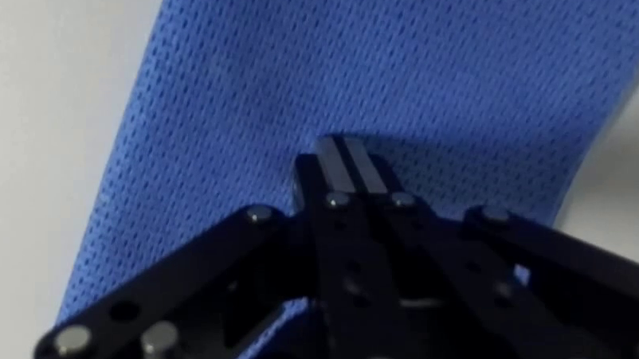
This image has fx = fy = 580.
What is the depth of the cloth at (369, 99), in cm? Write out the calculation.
Actual size ≈ 13.4 cm
Edge pixels: (153, 26), (576, 170)
Apparent size = √((576 − 153)² + (170 − 26)²) = 447 px
Distance = focal length × actual size / apparent size = 580 × 13.4 / 447 = 17.4 cm
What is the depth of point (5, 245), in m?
0.191
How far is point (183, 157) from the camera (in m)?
0.175
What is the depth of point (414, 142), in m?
0.173
